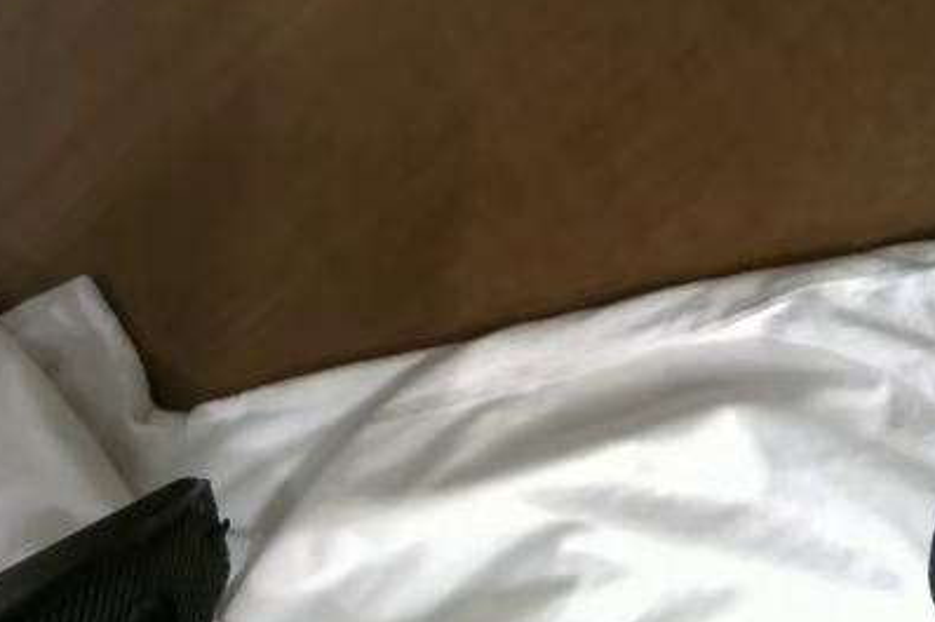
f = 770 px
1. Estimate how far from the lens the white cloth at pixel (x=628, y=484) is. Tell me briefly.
Approximately 280 millimeters.
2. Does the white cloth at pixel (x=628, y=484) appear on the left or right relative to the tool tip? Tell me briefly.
Easy: right.
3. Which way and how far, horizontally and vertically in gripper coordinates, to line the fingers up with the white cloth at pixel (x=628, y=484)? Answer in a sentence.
It's 18 millimeters right and 126 millimeters down.
